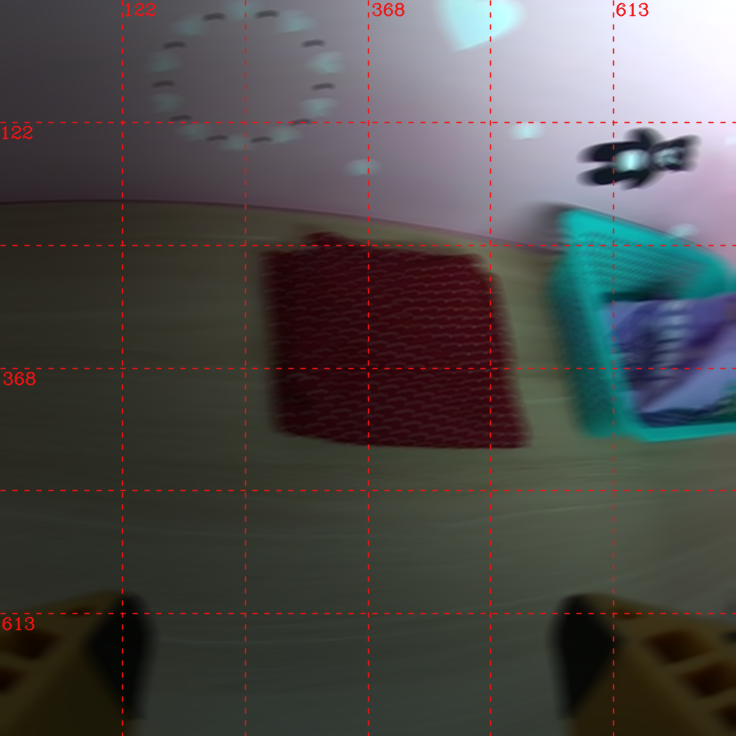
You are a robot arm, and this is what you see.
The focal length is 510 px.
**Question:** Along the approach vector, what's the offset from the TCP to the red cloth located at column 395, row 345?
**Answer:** 35.1 centimetres

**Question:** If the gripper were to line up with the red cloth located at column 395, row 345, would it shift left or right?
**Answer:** Right

